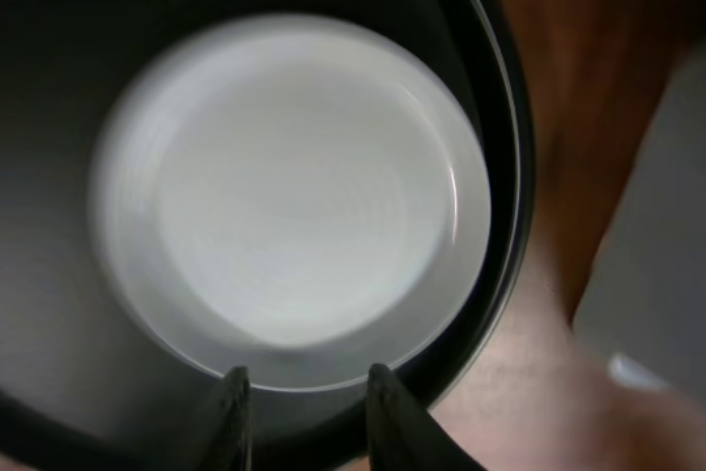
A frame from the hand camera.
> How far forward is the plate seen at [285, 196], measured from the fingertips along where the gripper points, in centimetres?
14.1 cm.
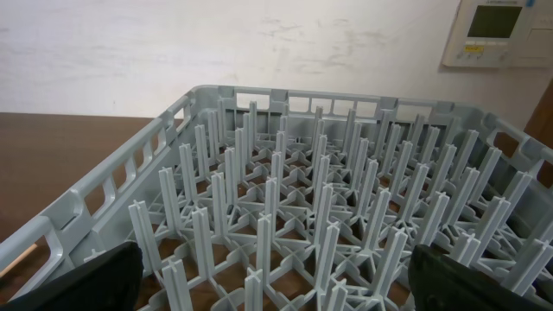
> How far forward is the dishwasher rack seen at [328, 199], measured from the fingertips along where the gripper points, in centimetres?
15.1 cm.
